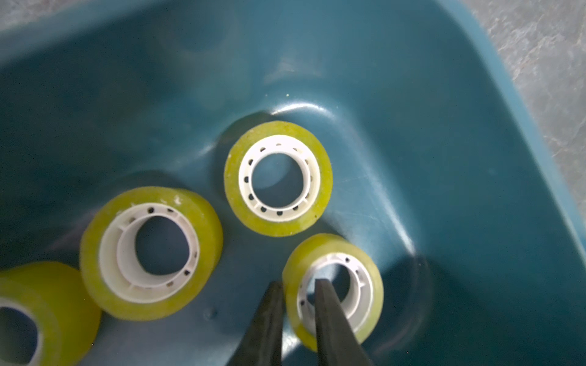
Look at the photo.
Should someone behind the camera, looking the same way, grab the tape roll at <137, 295> with their right or left hand if they want to reach across their body? -> right
Sorting by position in the frame with the highest in the image listed first, which of the yellow roll at <277, 136> or the tape roll at <137, 295> comes first? -> the yellow roll
Is the yellow roll at <277, 136>'s center x pixel coordinate greater than the tape roll at <137, 295>'s? -> yes
